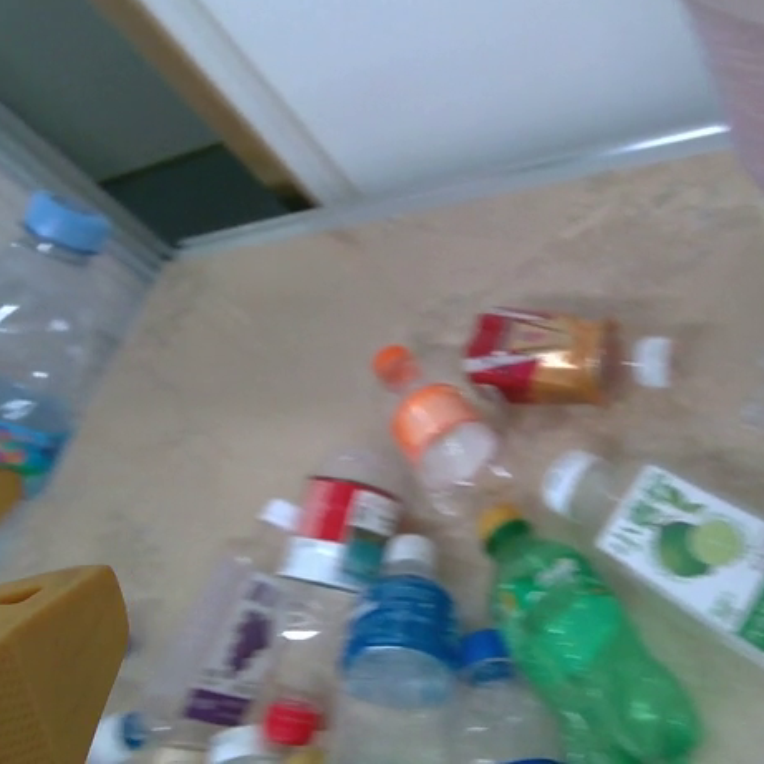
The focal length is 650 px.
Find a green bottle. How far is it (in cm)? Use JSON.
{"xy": [623, 710], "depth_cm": 27.9}
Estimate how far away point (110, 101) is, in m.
2.701
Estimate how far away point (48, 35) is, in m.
2.452
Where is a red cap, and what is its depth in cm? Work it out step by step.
Position in the image: (292, 721)
Edge pixels: (265, 718), (317, 728)
Size in the image = √((317 - 265)² + (728 - 718)²) = 53 px
True size ≈ 3.2 cm
Distance = focal length · true size / size in the image = 650 · 3.2 / 53 = 39.2 cm
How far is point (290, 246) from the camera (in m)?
0.733
